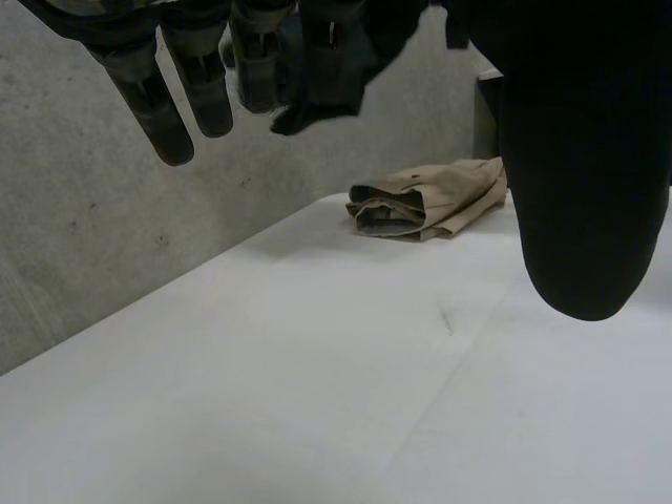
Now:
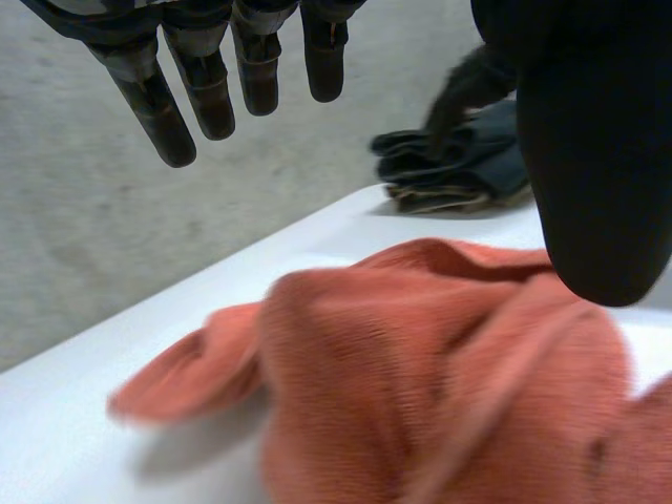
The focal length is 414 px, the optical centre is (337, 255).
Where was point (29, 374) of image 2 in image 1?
[3, 394]
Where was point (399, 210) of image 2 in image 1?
[360, 229]
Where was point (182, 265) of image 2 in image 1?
[150, 277]
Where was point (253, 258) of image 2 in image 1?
[221, 272]
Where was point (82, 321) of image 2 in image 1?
[52, 337]
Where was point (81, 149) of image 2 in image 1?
[49, 168]
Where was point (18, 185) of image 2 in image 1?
out of view
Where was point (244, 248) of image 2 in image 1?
[211, 258]
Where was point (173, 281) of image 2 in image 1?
[142, 294]
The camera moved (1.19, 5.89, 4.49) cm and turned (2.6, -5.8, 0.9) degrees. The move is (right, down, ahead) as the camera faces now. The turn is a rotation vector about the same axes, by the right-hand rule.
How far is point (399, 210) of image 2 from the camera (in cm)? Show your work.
Match in image 1: (360, 229)
Lens distortion: small
Without the rotation = (360, 229) rotated by (-2.6, 5.8, -0.9) degrees = (402, 247)
Disparity in y = 247 - 210 = 37 px
Pixels from centre = 247 - 255 = -8 px
Depth = (focal length * move down - pixels from centre * move ahead) / disparity = (414 * 5.89 - (-8) * 4.49) / 37 = (2438.46 - (-35.92)) / 37 = 2474.38 / 37 = 66.9 cm
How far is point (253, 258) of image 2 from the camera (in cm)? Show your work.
Match in image 1: (221, 272)
Lens distortion: small
Without the rotation = (221, 272) rotated by (-2.6, 5.8, -0.9) degrees = (265, 292)
Disparity in y = 292 - 258 = 34 px
Pixels from centre = 292 - 255 = 37 px
Depth = (focal length * move down - pixels from centre * move ahead) / disparity = (414 * 5.89 - 37 * 4.49) / 34 = (2438.46 - 166.13) / 34 = 2272.33 / 34 = 66.8 cm
